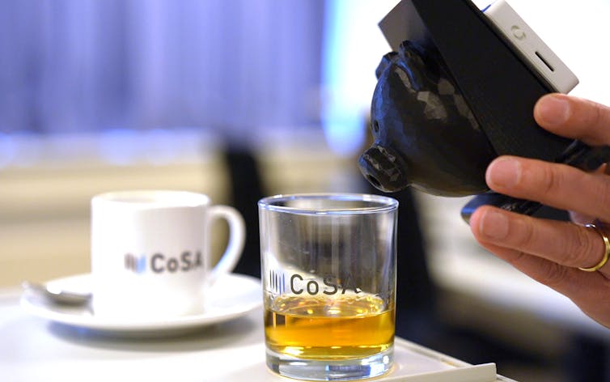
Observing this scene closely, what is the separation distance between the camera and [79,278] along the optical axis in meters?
0.97

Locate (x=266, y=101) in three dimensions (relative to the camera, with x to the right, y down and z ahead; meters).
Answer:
(-0.15, -0.34, 3.16)

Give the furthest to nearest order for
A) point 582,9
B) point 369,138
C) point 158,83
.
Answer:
1. point 158,83
2. point 369,138
3. point 582,9

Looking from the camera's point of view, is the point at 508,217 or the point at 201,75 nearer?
the point at 508,217

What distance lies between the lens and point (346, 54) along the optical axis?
3.19 metres

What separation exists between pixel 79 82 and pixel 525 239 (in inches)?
97.9

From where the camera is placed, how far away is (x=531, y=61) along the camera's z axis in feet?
1.82

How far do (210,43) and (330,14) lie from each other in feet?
1.63

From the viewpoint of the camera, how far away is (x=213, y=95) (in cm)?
306

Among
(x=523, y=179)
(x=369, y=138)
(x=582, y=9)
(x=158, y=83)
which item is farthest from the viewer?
(x=158, y=83)

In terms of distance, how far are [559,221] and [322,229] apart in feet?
0.58

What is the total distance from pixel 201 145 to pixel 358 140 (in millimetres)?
595

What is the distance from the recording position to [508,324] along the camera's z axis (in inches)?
89.5

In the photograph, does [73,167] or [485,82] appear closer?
[485,82]

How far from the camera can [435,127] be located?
558 mm

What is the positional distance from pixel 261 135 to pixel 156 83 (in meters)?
0.44

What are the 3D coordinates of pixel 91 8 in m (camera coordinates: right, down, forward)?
(-0.73, -0.62, 2.81)

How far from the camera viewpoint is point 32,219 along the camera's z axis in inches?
108

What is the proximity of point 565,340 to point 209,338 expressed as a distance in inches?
57.0

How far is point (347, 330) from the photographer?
60 cm

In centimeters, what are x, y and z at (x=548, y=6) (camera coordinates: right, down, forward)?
(55, -41, 185)

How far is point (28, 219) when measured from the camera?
2727 mm

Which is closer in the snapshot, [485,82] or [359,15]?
[485,82]
